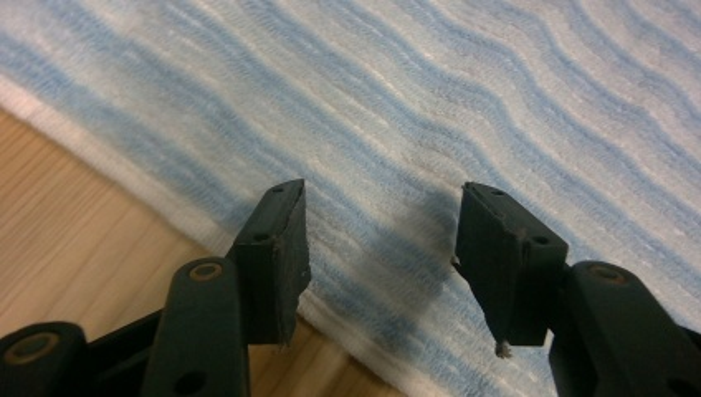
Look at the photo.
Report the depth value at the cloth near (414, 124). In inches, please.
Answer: 5.4 in
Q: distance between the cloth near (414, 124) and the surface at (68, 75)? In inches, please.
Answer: 4.9 in
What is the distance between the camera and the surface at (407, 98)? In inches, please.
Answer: 5.4 in
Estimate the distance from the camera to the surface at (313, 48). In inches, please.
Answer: 5.4 in
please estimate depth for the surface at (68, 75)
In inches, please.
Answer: 4.9 in
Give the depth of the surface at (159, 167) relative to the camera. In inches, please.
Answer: 4.9 in
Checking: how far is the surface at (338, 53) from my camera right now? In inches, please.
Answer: 5.4 in
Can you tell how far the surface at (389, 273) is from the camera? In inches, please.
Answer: 5.0 in
